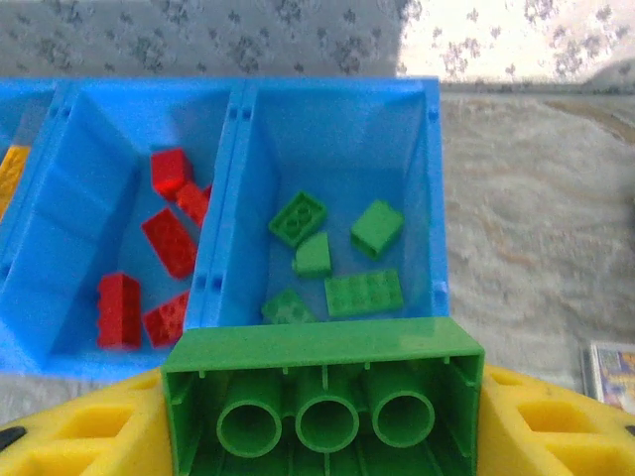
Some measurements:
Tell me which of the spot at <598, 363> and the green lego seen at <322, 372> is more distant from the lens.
the spot at <598, 363>
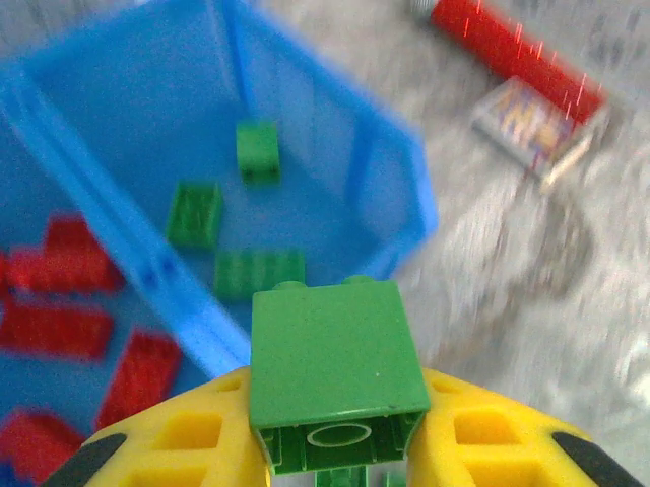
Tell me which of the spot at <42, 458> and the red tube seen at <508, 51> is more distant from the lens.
the red tube seen at <508, 51>
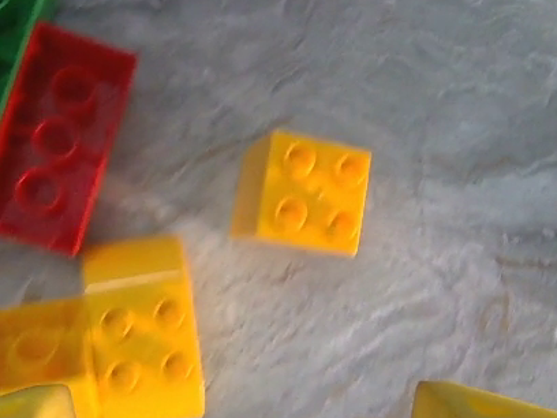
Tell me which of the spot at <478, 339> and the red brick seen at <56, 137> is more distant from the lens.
the spot at <478, 339>
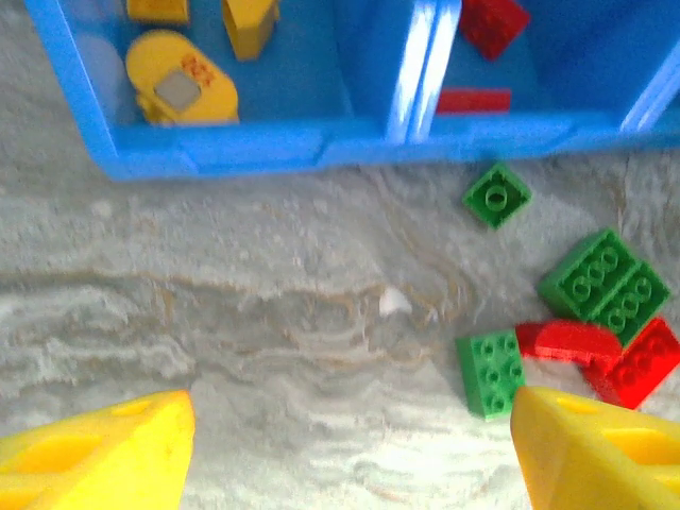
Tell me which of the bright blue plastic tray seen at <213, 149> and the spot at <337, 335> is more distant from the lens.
the spot at <337, 335>
